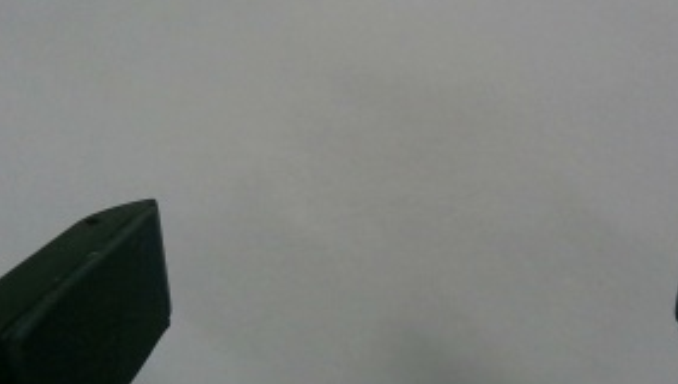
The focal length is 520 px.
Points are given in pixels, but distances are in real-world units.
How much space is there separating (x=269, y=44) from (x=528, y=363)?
0.153 meters

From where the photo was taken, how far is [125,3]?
230 mm

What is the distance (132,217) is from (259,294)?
8.5 cm

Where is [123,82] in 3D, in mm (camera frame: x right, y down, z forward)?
(-84, -43, 208)

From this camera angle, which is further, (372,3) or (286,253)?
(372,3)

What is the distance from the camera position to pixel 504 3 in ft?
0.724

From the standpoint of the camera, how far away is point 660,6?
0.709ft

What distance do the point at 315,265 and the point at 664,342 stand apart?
108 mm

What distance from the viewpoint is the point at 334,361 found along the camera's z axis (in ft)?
0.498

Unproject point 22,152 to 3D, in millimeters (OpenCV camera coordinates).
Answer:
(-113, -14, 194)

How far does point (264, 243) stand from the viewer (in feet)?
0.562

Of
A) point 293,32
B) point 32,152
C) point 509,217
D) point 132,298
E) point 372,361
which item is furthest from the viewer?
point 293,32

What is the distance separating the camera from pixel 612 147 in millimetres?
183

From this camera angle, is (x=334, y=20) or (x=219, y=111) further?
(x=334, y=20)

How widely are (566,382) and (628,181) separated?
0.075m

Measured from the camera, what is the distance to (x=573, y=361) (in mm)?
147

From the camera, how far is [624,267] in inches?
6.32

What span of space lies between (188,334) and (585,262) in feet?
0.412

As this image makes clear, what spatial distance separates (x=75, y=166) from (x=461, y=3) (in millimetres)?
166

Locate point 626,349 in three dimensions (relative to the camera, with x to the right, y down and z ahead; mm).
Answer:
(85, 46, 148)

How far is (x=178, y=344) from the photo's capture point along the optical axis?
0.515ft

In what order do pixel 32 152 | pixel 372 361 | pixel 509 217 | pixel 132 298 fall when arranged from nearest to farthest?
1. pixel 132 298
2. pixel 372 361
3. pixel 509 217
4. pixel 32 152
